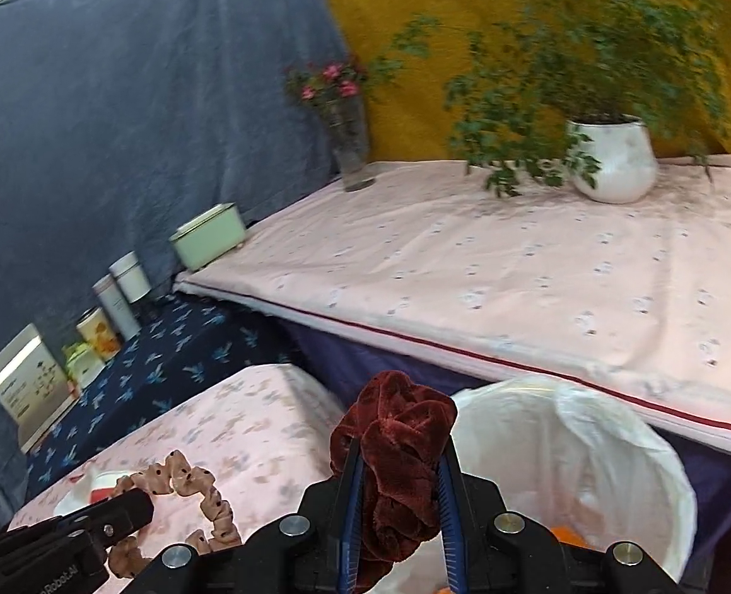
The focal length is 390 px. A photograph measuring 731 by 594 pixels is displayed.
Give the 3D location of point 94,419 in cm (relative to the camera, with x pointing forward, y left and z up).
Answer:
(65.6, 58.5, -22.9)

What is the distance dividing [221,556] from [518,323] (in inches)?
13.49

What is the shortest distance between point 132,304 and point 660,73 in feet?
4.276

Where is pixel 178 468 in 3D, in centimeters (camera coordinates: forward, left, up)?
(16.2, 9.3, -7.9)

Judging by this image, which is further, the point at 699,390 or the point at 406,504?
the point at 699,390

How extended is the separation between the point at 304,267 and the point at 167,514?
45.0cm

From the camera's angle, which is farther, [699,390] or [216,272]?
[216,272]

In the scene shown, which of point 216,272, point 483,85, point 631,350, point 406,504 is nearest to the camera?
point 406,504

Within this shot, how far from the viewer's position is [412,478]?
0.326ft

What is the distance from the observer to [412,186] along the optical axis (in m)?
0.962

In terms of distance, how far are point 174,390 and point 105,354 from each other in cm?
32.9

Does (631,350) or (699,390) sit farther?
(631,350)

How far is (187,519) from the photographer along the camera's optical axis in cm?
32.4

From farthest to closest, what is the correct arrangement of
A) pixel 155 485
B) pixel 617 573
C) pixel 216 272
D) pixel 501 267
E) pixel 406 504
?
pixel 216 272 → pixel 501 267 → pixel 155 485 → pixel 406 504 → pixel 617 573

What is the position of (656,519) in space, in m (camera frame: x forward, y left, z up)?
(0.190, -0.211, -0.155)

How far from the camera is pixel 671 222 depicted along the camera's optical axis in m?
0.437

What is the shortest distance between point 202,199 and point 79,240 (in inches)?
15.31

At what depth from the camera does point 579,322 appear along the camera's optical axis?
0.331 m

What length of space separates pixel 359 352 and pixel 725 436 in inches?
27.33

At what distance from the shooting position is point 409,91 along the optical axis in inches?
39.44

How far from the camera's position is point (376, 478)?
0.100 m

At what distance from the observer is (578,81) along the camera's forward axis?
1.772 feet

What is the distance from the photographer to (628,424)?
23.5 centimetres
